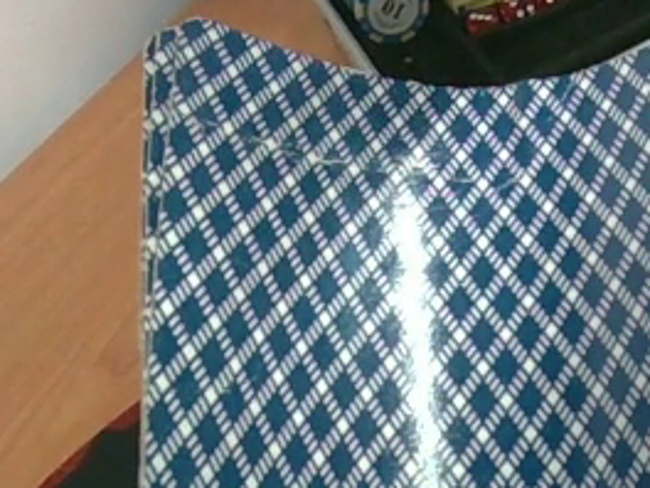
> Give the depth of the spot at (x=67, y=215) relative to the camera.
55.4 cm, roughly.
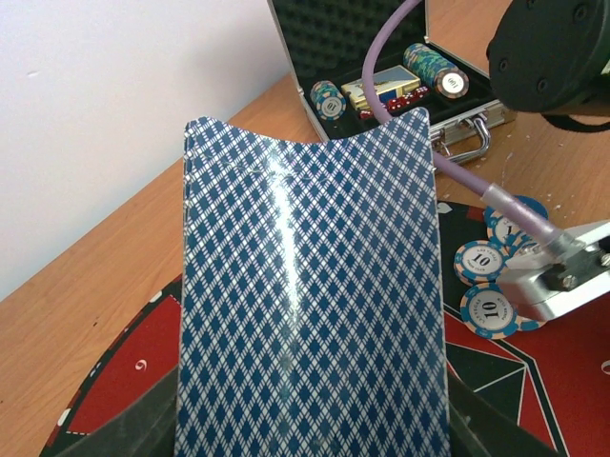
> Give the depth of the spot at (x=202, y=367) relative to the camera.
6.7 cm, roughly.
